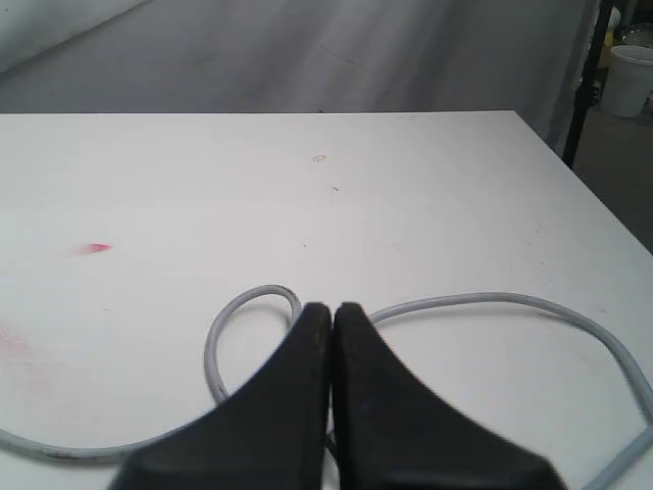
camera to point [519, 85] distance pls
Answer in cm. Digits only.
95.6
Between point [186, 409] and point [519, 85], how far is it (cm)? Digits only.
87.7
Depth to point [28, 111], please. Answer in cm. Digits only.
91.6
